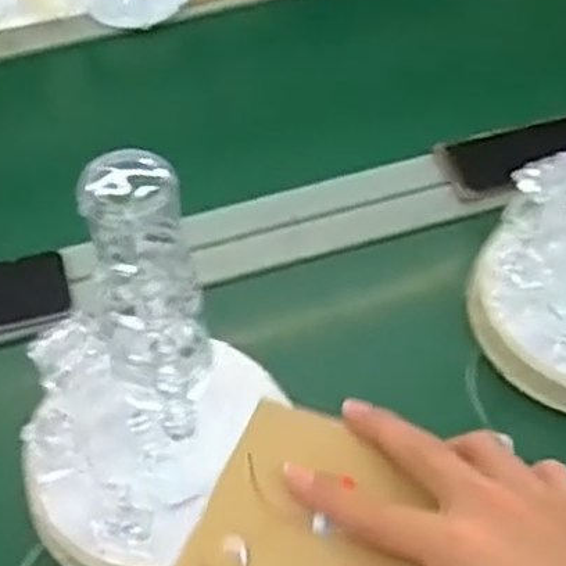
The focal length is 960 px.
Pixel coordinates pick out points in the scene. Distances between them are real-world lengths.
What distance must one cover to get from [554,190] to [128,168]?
0.440 meters

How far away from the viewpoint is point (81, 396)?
0.735m

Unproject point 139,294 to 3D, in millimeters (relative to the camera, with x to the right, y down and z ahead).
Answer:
(-84, 7, 556)

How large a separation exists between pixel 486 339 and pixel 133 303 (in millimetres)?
395

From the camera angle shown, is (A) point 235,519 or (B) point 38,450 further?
(B) point 38,450

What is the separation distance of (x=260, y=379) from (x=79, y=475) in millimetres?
172

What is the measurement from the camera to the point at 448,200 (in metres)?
0.940

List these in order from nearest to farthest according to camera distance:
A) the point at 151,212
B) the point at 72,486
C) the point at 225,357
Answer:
the point at 151,212 → the point at 72,486 → the point at 225,357

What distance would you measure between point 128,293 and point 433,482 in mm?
234

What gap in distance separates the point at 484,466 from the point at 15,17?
87.3 cm

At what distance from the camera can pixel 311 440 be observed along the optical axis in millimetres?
432

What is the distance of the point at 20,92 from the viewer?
1.116 meters

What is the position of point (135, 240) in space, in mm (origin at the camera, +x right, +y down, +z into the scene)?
(-85, -24, 544)

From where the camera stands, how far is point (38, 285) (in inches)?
32.31

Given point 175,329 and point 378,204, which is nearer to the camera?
point 175,329

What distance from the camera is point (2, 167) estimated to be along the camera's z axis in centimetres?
113.8

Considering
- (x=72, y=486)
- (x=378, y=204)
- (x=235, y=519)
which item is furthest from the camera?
(x=378, y=204)

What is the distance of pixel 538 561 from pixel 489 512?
27 millimetres

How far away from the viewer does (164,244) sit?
0.546m

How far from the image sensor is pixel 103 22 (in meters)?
1.105

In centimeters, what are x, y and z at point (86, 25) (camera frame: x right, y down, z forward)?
(-23.1, -30.3, 111.0)

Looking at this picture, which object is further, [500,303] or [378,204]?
[378,204]

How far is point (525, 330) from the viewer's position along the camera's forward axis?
825 mm
